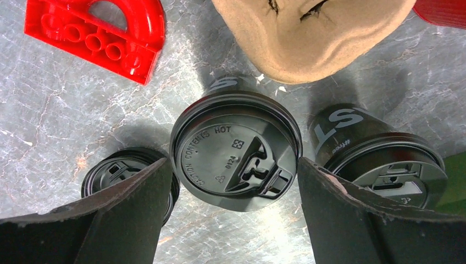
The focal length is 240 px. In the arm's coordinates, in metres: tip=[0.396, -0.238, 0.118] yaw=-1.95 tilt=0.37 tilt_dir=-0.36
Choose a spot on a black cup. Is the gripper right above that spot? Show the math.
Black cup: pixel (237, 143)
Going straight down, the gripper lands at: (233, 161)
Error right in the image ≈ 0.002 m
Error up in the image ≈ 0.013 m
Image right, in the arm's axes = (cos(yaw), sin(yaw)) = (cos(-1.95), sin(-1.95)) = (-0.370, -0.929)
Image up, in the arm's axes = (-sin(yaw), cos(yaw)) = (0.929, -0.370)
Move = error right * image right + error up * image up = 0.002 * (-0.370, -0.929) + 0.013 * (0.929, -0.370) = (0.011, -0.007) m
New position = tip + move = (0.396, -0.238) + (0.011, -0.007) = (0.407, -0.245) m
Length of the move = sqrt(0.011^2 + (-0.007)^2) = 0.013 m
Lined up (within 0.02 m)? 0.013 < 0.02, so yes
